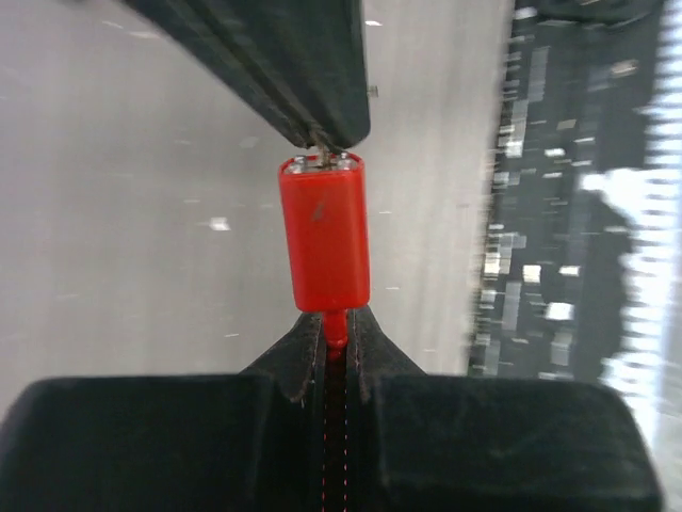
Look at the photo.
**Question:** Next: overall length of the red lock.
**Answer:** 3.1 centimetres

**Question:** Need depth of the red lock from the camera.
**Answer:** 8.6 centimetres

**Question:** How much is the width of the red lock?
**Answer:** 1.7 centimetres

